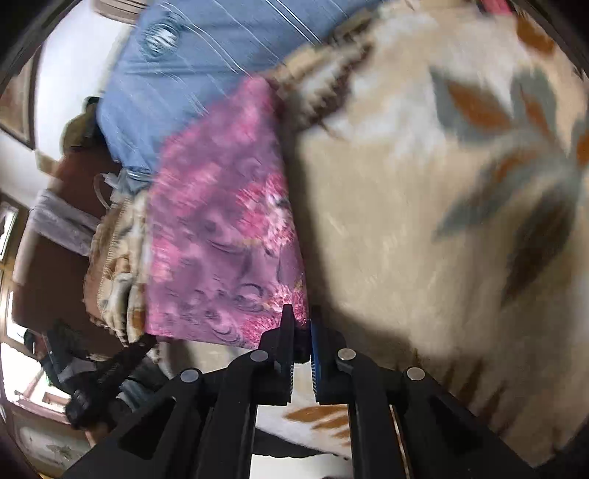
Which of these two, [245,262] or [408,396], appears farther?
[245,262]

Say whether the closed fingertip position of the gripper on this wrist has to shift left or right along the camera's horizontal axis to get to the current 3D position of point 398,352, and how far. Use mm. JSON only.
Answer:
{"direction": "right", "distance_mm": 44}

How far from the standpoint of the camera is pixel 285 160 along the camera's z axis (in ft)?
0.570

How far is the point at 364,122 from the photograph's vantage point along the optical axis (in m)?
0.124

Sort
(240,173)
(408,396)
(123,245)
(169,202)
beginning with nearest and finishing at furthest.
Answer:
(408,396), (240,173), (169,202), (123,245)

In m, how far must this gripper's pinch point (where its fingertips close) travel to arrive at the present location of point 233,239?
0.061

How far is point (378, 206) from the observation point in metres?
0.109

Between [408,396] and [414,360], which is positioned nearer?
[408,396]

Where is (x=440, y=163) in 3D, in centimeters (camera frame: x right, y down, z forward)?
(6.8, -4.2, 8.8)

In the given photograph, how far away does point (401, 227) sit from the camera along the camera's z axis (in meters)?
0.099

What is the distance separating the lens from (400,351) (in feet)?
0.288

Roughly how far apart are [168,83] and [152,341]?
1.797 ft

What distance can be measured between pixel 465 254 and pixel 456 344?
0.038 meters

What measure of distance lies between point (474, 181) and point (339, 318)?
9.5 cm

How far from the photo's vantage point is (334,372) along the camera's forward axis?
71mm

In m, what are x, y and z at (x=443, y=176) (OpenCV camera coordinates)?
(0.068, -0.036, 0.087)

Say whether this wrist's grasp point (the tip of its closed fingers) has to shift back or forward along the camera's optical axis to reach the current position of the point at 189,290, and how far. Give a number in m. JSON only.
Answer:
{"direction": "forward", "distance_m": 0.024}

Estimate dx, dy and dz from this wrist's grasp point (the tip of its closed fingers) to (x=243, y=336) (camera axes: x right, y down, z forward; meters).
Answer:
(-0.035, 0.016, 0.001)

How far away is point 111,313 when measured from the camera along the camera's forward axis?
397 millimetres

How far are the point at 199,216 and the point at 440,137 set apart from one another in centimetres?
17.0

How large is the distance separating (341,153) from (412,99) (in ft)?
0.195

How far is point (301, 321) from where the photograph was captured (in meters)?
0.108

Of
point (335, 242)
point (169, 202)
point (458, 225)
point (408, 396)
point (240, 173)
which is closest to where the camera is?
point (408, 396)

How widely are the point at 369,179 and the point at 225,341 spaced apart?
134 mm

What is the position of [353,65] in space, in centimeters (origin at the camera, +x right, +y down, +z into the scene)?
(5.8, -19.7, 17.4)

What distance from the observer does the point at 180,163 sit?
0.227m

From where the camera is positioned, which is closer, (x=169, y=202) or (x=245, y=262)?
(x=245, y=262)
